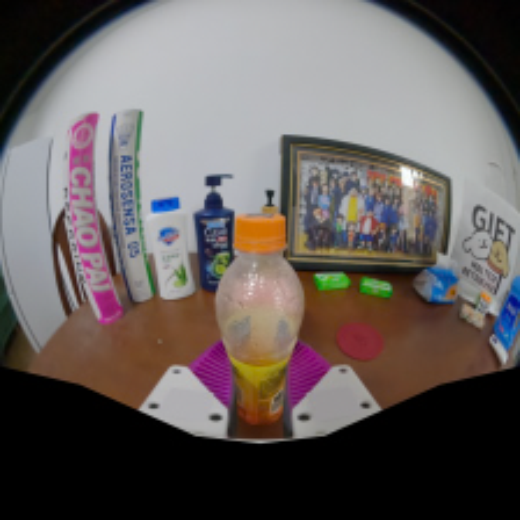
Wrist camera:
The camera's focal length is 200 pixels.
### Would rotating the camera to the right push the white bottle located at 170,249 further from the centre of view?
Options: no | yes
yes

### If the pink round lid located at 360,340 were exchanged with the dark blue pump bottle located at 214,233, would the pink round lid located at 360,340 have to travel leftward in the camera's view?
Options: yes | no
yes

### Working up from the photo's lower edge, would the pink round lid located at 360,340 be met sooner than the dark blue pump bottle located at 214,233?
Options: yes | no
yes

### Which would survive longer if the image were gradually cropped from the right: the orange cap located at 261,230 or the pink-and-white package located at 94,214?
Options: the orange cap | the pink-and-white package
the pink-and-white package

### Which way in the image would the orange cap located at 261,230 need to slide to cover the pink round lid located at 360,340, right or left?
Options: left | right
right

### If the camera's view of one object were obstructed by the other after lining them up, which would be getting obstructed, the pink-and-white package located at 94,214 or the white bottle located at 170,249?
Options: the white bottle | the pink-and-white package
the white bottle

